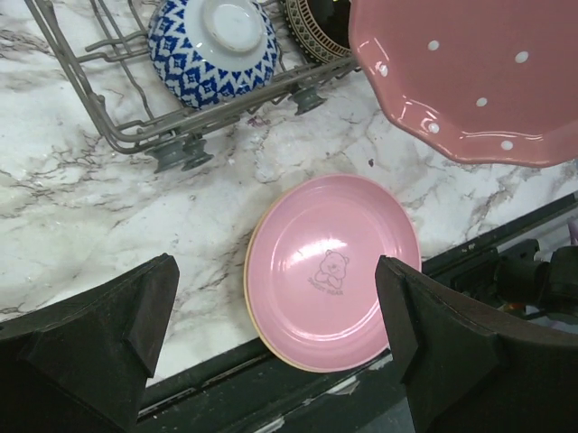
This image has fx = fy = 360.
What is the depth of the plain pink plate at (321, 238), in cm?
36.0
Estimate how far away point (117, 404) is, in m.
0.101
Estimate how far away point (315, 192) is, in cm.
35.9
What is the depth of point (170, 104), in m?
0.319
